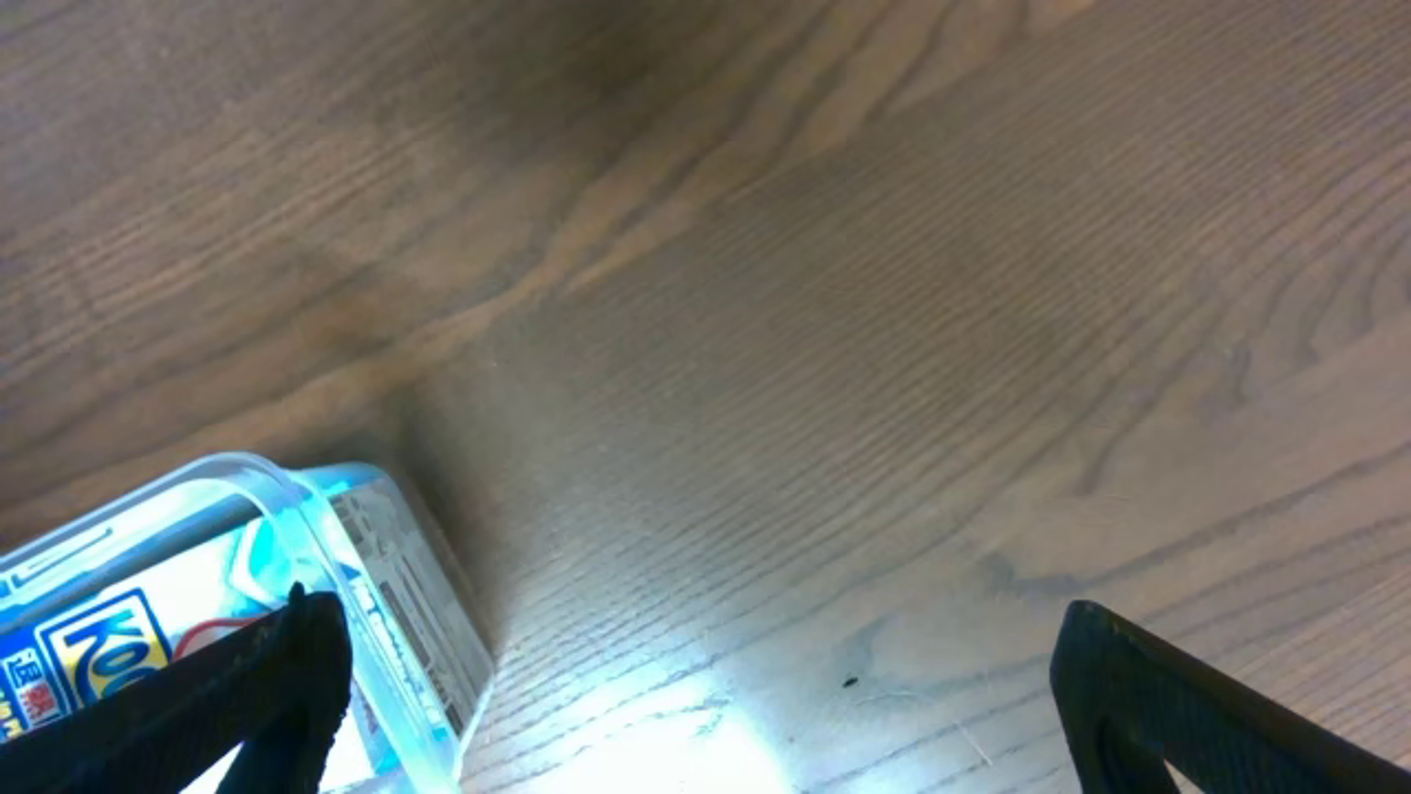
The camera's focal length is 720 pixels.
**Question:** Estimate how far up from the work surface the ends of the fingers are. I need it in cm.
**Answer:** 19.9

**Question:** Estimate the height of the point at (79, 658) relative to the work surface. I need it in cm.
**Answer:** 3.9

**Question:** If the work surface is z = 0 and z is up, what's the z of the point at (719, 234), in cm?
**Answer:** 0.0

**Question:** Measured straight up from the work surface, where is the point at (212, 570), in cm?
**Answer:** 3.5

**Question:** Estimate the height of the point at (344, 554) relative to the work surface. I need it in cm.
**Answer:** 8.7

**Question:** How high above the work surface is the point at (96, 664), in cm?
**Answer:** 3.9

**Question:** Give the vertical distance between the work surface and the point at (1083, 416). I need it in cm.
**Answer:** 0.0

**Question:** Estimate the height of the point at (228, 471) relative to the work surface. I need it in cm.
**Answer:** 9.9

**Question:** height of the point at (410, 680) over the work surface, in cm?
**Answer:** 8.1

